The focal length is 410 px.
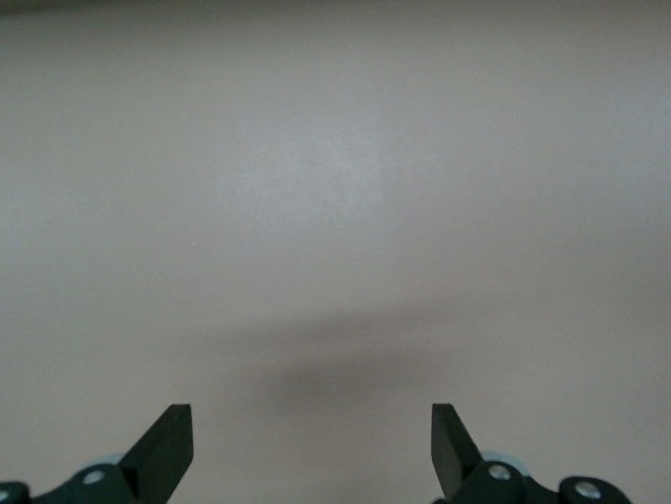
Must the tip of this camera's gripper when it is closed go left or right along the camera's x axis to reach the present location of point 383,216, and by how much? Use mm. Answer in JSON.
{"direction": "right", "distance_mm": 72}

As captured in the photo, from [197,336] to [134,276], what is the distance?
0.12m

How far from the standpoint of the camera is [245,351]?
56.9 centimetres

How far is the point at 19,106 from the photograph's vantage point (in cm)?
54.2

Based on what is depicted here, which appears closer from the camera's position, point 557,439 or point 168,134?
point 168,134

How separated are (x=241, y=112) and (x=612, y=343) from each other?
24.36 inches

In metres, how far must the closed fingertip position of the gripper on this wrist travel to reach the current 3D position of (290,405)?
0.44

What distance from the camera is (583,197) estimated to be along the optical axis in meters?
0.57

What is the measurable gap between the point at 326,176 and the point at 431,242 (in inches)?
6.73

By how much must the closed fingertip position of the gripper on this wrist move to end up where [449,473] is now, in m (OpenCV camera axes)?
(0.045, 0.005, -0.039)

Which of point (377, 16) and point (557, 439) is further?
point (557, 439)

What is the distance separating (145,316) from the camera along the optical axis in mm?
563

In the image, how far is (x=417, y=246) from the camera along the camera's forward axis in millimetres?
567

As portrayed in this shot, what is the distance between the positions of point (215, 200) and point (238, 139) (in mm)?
89

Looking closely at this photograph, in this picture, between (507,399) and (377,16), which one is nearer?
(377,16)

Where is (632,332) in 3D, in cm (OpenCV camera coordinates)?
(42.5, 10.9, 58.2)

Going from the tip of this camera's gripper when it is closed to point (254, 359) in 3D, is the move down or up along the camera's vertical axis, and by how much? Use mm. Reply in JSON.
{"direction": "down", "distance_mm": 82}

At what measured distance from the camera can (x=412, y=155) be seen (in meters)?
0.56

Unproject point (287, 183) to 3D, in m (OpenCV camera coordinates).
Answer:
(-0.070, -0.100, 0.557)

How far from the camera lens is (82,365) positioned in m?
0.56

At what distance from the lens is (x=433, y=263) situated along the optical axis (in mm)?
569

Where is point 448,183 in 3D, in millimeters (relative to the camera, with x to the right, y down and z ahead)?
(152, -102, 563)

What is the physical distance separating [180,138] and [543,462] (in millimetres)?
693

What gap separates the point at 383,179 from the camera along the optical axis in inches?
22.06

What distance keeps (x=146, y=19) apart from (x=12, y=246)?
358 mm
